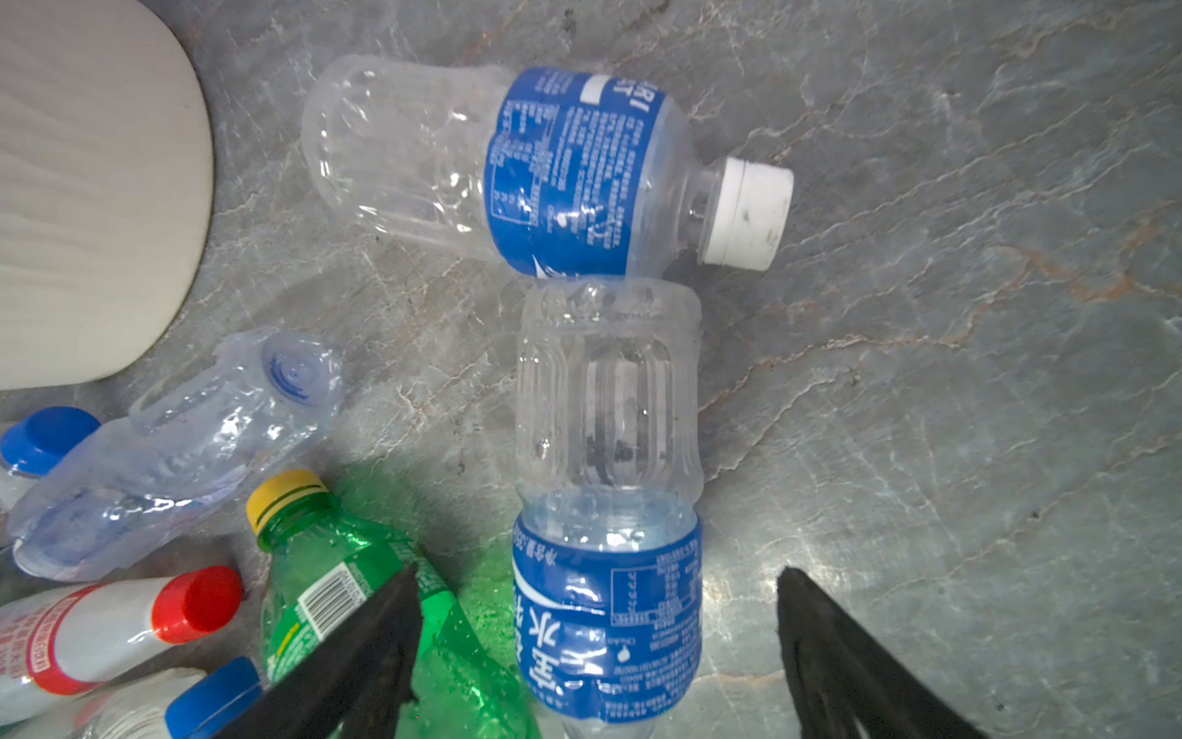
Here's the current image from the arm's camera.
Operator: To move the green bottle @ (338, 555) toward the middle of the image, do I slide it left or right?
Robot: right
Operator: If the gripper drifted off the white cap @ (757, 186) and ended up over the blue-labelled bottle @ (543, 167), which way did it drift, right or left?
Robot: left
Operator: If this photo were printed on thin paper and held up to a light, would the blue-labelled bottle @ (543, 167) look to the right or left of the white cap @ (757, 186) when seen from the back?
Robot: right
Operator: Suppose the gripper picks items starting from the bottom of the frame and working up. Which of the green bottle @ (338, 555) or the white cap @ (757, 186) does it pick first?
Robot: the green bottle
